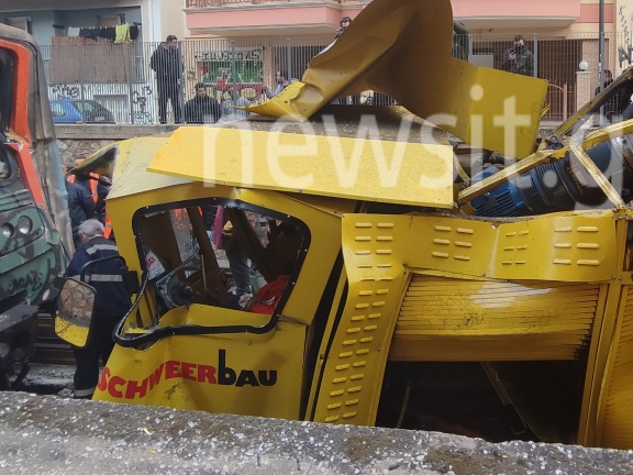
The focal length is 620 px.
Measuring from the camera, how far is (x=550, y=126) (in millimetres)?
9462

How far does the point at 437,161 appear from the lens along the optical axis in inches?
88.8

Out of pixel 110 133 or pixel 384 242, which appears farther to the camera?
pixel 110 133

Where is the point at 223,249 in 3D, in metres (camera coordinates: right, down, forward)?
(-0.53, 0.04, 3.95)

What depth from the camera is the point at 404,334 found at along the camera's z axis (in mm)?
2393

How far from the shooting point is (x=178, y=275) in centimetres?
316

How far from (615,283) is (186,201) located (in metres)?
1.67

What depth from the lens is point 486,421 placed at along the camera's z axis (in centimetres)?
316

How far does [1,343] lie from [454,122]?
112 inches

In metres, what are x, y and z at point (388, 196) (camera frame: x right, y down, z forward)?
(0.26, -0.15, 2.18)

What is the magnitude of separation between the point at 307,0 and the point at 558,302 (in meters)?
14.1

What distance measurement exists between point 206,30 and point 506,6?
311 inches

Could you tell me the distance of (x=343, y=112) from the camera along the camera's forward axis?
3468 mm

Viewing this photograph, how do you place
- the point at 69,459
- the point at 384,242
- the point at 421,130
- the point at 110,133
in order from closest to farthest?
the point at 69,459
the point at 384,242
the point at 421,130
the point at 110,133

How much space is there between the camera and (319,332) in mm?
2587

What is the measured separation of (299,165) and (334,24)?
45.8 feet

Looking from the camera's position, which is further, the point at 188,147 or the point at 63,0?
the point at 63,0

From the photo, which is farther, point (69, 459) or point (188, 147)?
point (188, 147)

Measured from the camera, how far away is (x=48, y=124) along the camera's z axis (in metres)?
4.86

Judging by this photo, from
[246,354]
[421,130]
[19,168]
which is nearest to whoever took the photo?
[246,354]

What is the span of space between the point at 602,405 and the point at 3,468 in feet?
6.24

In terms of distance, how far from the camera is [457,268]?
2252 millimetres

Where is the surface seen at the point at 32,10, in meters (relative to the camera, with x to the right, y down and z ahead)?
(-8.71, -7.18, 20.00)
